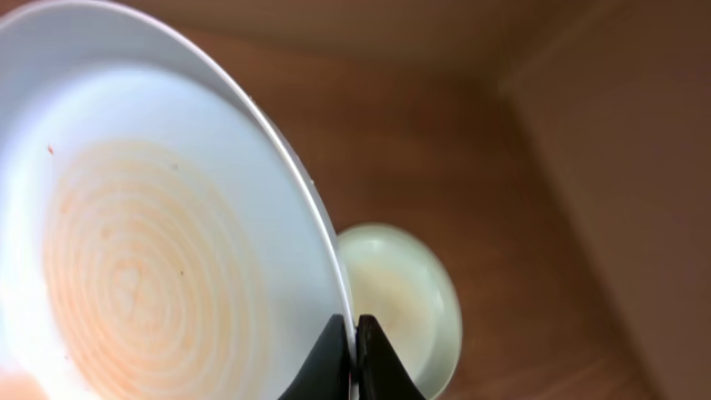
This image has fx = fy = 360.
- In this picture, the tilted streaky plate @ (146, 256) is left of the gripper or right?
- left
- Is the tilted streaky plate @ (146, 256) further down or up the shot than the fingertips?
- up
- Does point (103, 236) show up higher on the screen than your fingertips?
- yes
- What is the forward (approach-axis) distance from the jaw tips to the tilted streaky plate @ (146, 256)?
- about 3.7 cm
